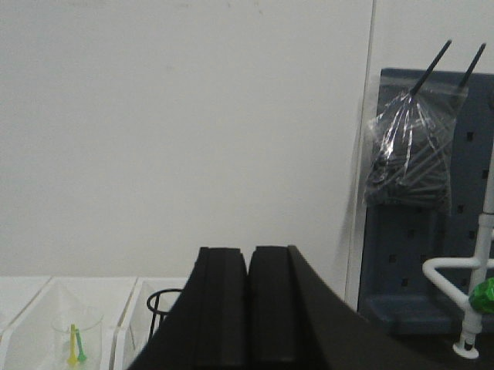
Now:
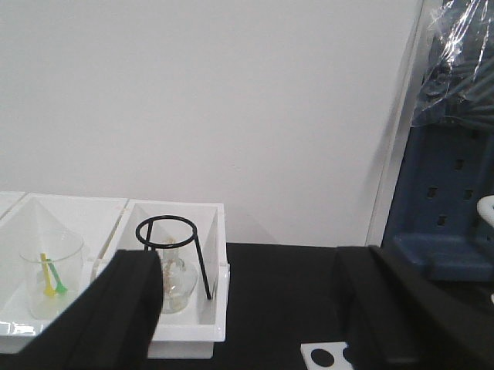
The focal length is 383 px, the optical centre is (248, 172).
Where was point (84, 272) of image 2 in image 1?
[105, 339]
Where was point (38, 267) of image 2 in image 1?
[65, 337]
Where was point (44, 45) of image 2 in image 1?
[74, 157]
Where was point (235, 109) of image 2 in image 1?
[225, 197]
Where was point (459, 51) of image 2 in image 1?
[391, 150]
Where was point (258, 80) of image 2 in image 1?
[242, 174]
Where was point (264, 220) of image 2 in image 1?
hidden
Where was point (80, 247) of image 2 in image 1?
[101, 318]
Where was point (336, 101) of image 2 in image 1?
[305, 187]
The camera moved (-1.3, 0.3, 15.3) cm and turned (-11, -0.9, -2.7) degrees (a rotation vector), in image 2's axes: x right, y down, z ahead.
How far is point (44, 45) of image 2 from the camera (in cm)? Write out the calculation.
In image 1: (74, 157)
Lens distortion: small
Without the rotation = (74, 157) rotated by (11, 0.9, 2.7) degrees = (79, 74)
Disparity in x = 79 - 44 = 35 px
Pixels from centre = 79 - 248 = -169 px
Depth = (focal length * move right - pixels from centre * move ahead) / disparity = (383 * (-1.3) - (-169) * 15.3) / 35 = (-497.9 - (-2585.7)) / 35 = 2087.8 / 35 = 59.7 cm
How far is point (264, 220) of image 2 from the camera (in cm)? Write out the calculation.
In image 1: hidden, so can't triangulate
Depth ≈ 73.8 cm
